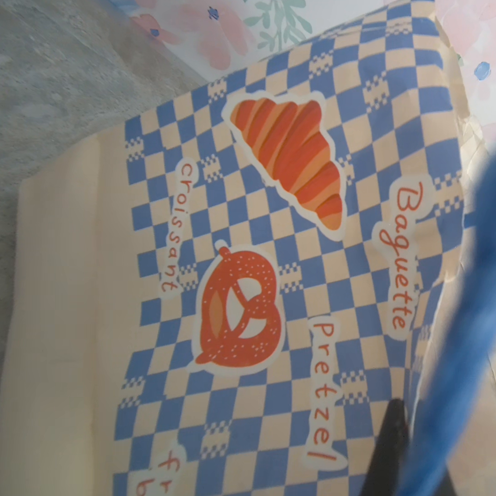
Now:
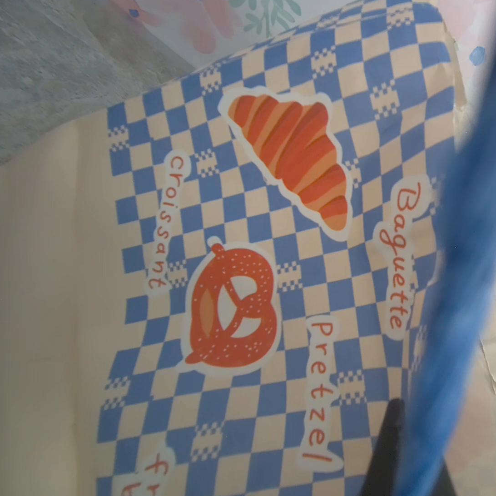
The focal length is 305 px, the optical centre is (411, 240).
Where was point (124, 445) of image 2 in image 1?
[139, 443]
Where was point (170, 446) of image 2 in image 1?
[181, 443]
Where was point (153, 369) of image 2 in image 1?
[166, 369]
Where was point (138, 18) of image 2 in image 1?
[159, 37]
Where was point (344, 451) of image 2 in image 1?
[348, 450]
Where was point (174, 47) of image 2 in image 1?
[191, 64]
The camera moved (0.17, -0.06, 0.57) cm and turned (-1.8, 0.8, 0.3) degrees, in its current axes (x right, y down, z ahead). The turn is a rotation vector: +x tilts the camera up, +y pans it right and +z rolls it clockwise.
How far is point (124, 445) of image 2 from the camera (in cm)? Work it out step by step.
Match in image 1: (139, 443)
Lens distortion: small, but non-square pixels can throw off triangulation
Depth by eye ≈ 12.8 cm
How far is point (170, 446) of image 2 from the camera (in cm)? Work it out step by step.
Match in image 1: (181, 443)
Lens distortion: small, but non-square pixels can throw off triangulation
Depth by eye ≈ 12.4 cm
